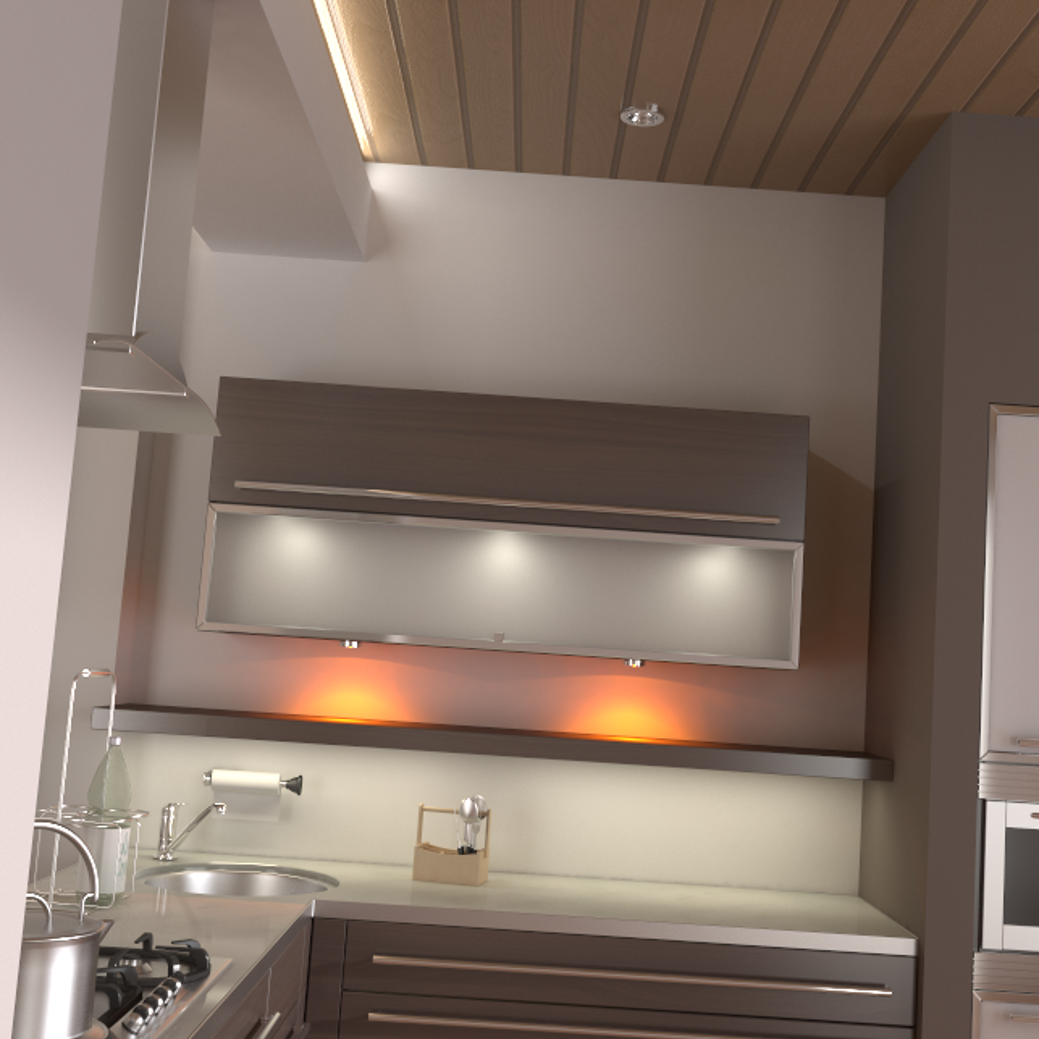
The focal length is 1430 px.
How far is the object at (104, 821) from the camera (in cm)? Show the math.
Endpoints: (113, 738), (106, 907)
Actual size ≈ 33.0 cm
Size in pixels = √((113 - 106)² + (907 - 738)²) = 169 px
Distance = focal length · actual size / size in pixels = 1430 · 33.0 / 169 = 279.2 cm
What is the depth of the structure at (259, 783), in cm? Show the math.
Endpoints: (203, 778), (302, 786)
Actual size ≈ 24.6 cm
Size in pixels = √((302 - 203)² + (786 - 778)²) = 99 px
Distance = focal length · actual size / size in pixels = 1430 · 24.6 / 99 = 355.3 cm
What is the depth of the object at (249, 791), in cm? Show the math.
Endpoints: (211, 788), (281, 794)
Actual size ≈ 17.2 cm
Size in pixels = √((281 - 211)² + (794 - 788)²) = 70 px
Distance = focal length · actual size / size in pixels = 1430 · 17.2 / 70 = 351.4 cm
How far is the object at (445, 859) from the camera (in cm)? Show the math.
Endpoints: (450, 809), (450, 884)
Actual size ≈ 17.8 cm
Size in pixels = 884 - 809 = 75 px
Distance = focal length · actual size / size in pixels = 1430 · 17.8 / 75 = 339.4 cm
